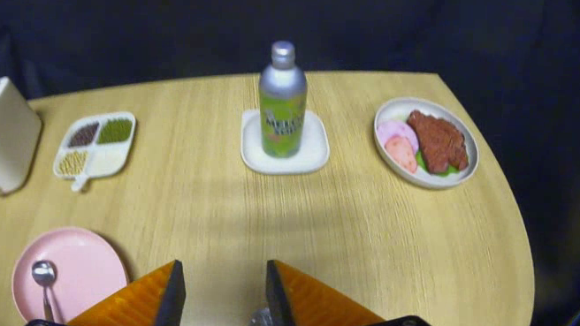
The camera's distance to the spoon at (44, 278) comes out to 0.264 m.
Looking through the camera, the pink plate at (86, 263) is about 0.302 m away.
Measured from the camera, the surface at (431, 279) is 0.322 m away.
